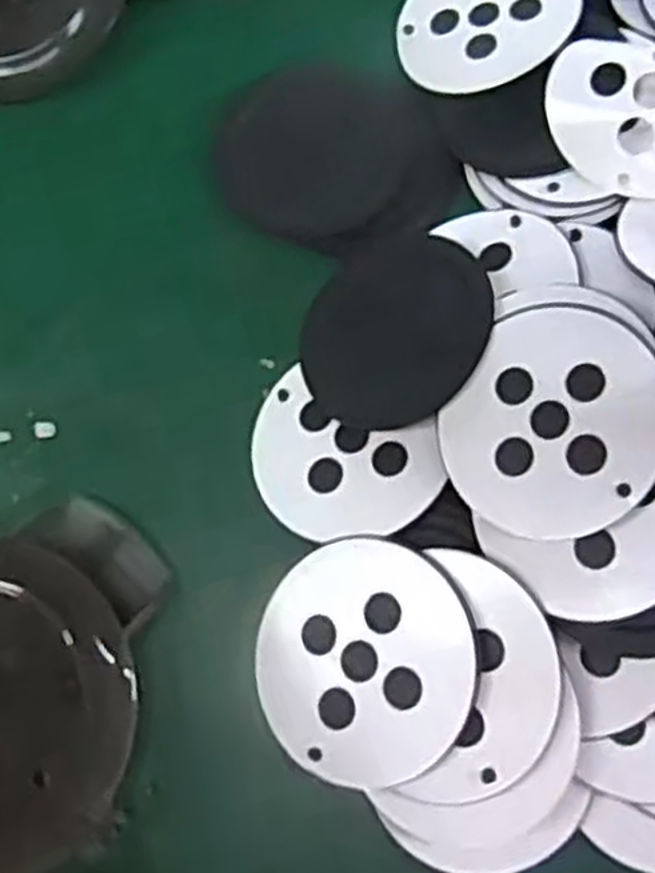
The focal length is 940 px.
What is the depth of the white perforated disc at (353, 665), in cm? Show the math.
Edges: (364, 537), (364, 792)
Physical size: about 6.9 cm
Size in pixels = 792 - 537 = 255 px
Distance from the camera = focal length * physical size / size in pixels = 940 * 6.9 / 255 = 25.4 cm
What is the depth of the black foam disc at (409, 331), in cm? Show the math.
Edges: (391, 237), (391, 431)
Physical size: about 5.8 cm
Size in pixels = 431 - 237 = 194 px
Distance from the camera = focal length * physical size / size in pixels = 940 * 5.8 / 194 = 28.1 cm
